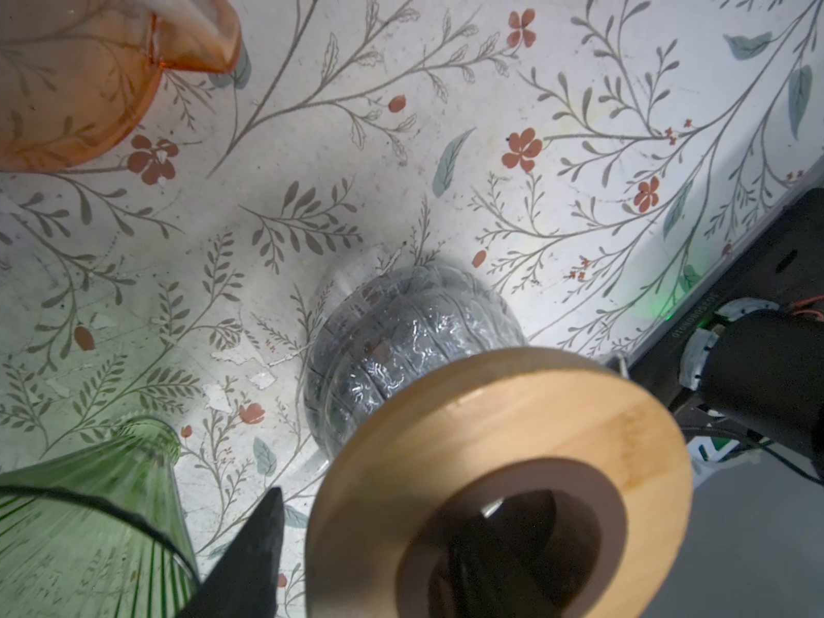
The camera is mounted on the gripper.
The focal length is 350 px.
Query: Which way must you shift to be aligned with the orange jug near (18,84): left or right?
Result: Pretty sure it's left.
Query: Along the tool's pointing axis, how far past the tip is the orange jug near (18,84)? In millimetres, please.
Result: The orange jug near (18,84): 87 mm.
